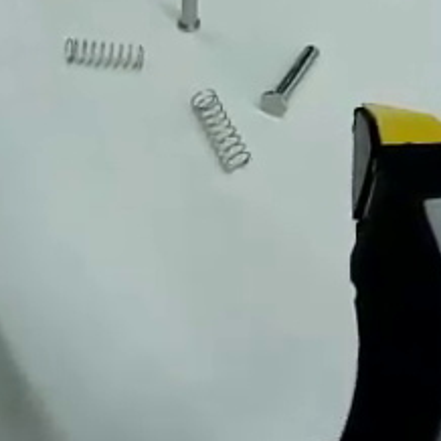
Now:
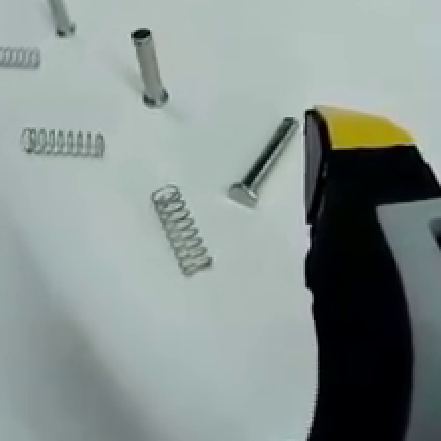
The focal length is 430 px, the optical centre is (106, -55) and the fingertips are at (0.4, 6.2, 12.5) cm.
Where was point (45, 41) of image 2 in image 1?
out of view
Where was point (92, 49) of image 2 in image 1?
out of view
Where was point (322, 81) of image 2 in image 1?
[335, 34]
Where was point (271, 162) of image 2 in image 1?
[298, 77]
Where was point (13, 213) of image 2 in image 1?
[56, 111]
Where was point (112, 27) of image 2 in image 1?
out of view
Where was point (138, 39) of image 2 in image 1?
out of view
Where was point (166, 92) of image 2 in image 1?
[198, 20]
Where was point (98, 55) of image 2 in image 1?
out of view
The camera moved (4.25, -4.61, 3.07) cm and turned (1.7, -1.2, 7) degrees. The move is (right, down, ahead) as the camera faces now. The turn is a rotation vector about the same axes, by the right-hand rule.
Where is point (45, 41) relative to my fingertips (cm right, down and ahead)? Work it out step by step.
In image 1: out of view, so can't triangulate
Depth by eye ≈ 37.5 cm
Right of the camera ≈ -5.4 cm
Down from the camera ≈ 8.6 cm
Offset = (right, down, depth) - fingertips = (-5.4, 8.6, 37.5) - (0.4, 6.2, 12.5) = (-5.8, 2.4, 25.0) cm
Between the fingers? no
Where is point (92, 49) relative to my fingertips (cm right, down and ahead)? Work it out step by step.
In image 1: out of view, so can't triangulate
Depth by eye ≈ 35.1 cm
Right of the camera ≈ -1.2 cm
Down from the camera ≈ 8.7 cm
Offset = (right, down, depth) - fingertips = (-1.2, 8.7, 35.1) - (0.4, 6.2, 12.5) = (-1.6, 2.5, 22.6) cm
Between the fingers? no
